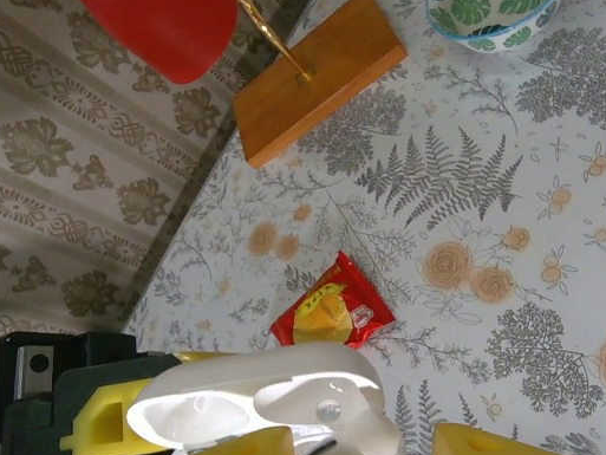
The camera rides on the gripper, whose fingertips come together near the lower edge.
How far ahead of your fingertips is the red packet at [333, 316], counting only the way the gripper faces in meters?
0.272 m

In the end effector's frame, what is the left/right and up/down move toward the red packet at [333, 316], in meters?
Left by 0.020 m; down by 0.130 m

